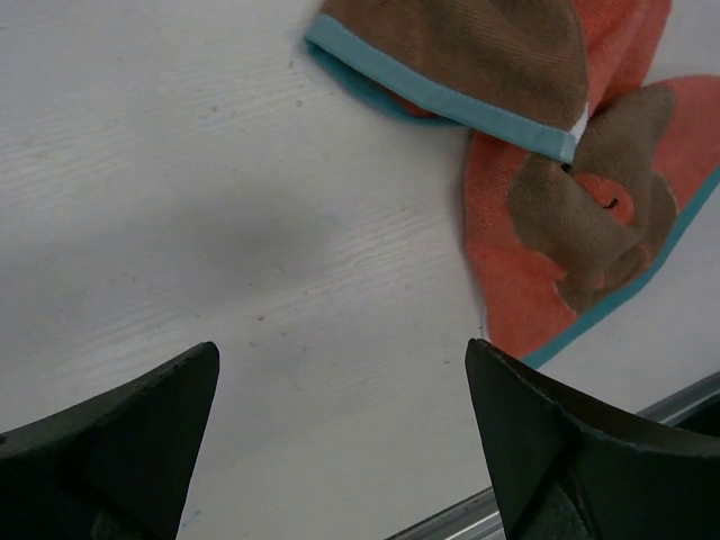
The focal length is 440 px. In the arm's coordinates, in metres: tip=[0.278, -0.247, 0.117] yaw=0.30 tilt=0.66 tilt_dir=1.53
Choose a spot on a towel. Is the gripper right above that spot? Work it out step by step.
Towel: at (591, 168)
Spot straight below the gripper: (302, 276)
Error right in the picture ≈ 0.154 m
Error up in the picture ≈ 0.061 m
Picture right, in the arm's axes = (cos(yaw), sin(yaw)) = (cos(0.30), sin(0.30)) = (0.955, 0.296)
Picture up, in the arm's axes = (-sin(yaw), cos(yaw)) = (-0.296, 0.955)
Move = error right × picture right + error up × picture up = 0.154 × (0.955, 0.296) + 0.061 × (-0.296, 0.955) = (0.129, 0.104) m
Target = tip + move = (0.278, -0.247) + (0.129, 0.104) = (0.407, -0.143) m
Distance to move = √(0.129² + 0.104²) = 0.166 m
Lined up (within 0.02 m)? 0.166 ≥ 0.02, so no
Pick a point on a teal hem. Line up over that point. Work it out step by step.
Teal hem: at (358, 66)
Spot straight below the gripper: (302, 276)
Error right in the picture ≈ 0.025 m
Error up in the picture ≈ 0.105 m
Picture right, in the arm's axes = (cos(yaw), sin(yaw)) = (cos(0.30), sin(0.30)) = (0.955, 0.296)
Picture up, in the arm's axes = (-sin(yaw), cos(yaw)) = (-0.296, 0.955)
Move = error right × picture right + error up × picture up = 0.025 × (0.955, 0.296) + 0.105 × (-0.296, 0.955) = (-0.007, 0.108) m
Target = tip + move = (0.278, -0.247) + (-0.007, 0.108) = (0.271, -0.139) m
Distance to move = √((-0.007)² + 0.108²) = 0.108 m
Lined up to begin with (within 0.02 m)? 0.108 ≥ 0.02, so no
